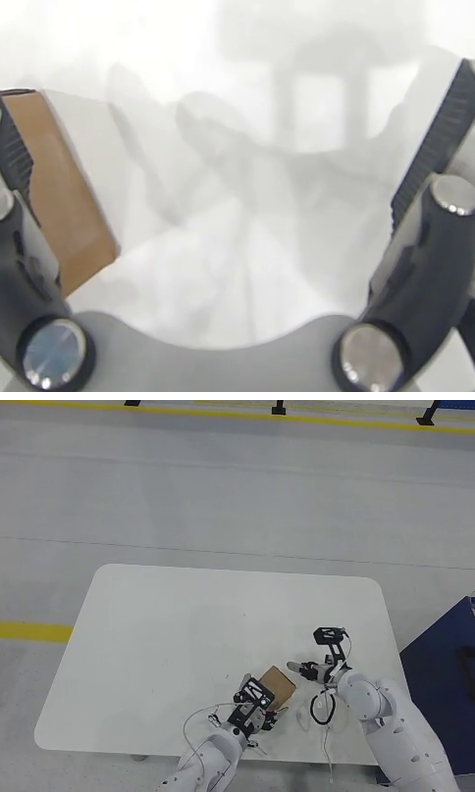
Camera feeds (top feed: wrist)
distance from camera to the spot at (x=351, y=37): 14.1 cm
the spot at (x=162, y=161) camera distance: 17.5 cm
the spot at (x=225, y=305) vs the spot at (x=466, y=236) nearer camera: The spot at (x=466, y=236)
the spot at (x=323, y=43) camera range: 14.4 cm
